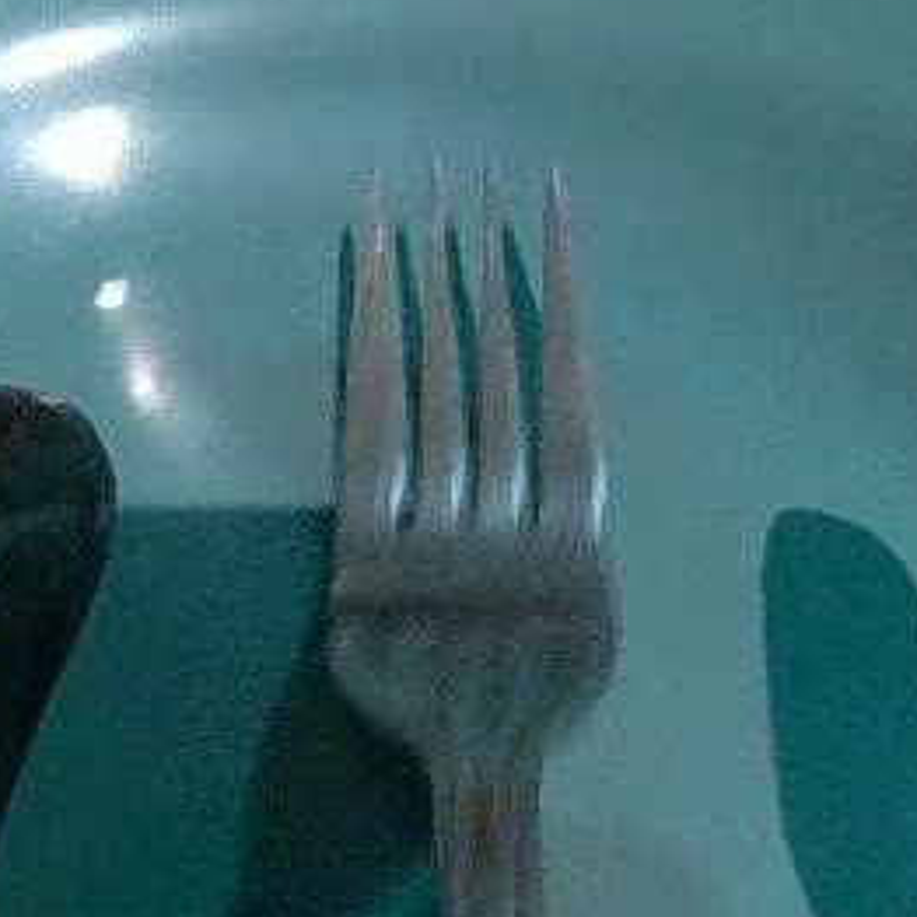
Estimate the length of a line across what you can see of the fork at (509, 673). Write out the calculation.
Actual size ≈ 2.3 cm
Endpoints: (330, 673), (610, 673)
Apparent size = 610 − 330 = 280 px
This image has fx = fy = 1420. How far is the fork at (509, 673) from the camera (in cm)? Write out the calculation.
Depth = focal length × actual size ÷ apparent size = 1420 × 2.3 ÷ 280 = 11.7 cm
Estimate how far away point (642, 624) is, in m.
0.120
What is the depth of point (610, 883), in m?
0.106
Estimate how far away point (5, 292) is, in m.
0.143
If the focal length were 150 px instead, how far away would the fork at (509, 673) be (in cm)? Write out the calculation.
Depth = focal length × actual size ÷ apparent size = 150 × 2.3 ÷ 280 = 1.2 cm
